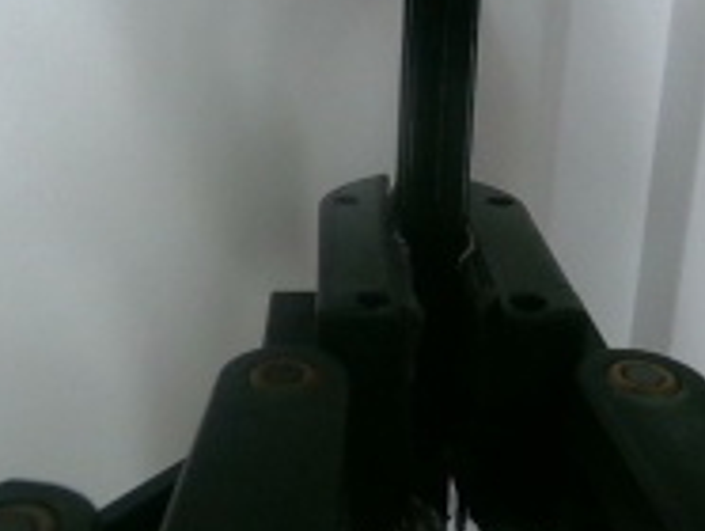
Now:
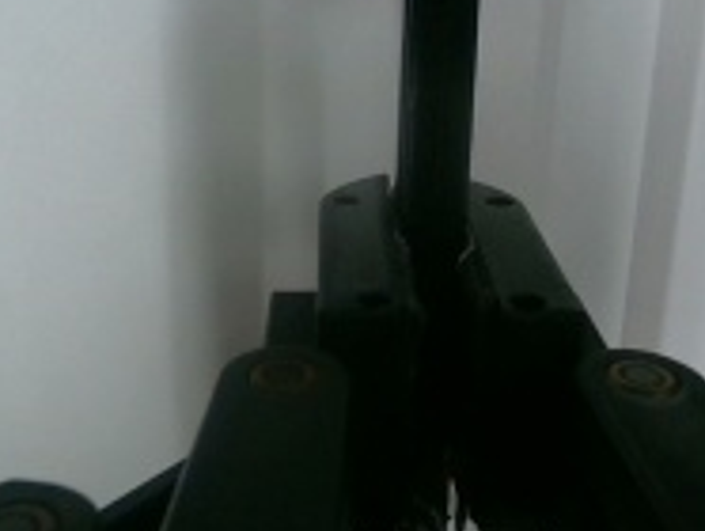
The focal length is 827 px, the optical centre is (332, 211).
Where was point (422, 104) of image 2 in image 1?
on the gripper
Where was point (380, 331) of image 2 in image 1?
on the gripper
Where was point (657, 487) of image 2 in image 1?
on the gripper
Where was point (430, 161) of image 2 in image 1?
on the gripper
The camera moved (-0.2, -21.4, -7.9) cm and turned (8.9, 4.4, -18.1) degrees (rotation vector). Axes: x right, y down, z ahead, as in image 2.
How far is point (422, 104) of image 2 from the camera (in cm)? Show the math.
In image 1: it moves with the camera, so can't triangulate
Depth ~ 8.9 cm
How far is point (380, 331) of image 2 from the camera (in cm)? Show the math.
In image 1: it moves with the camera, so can't triangulate
Depth ~ 7.9 cm
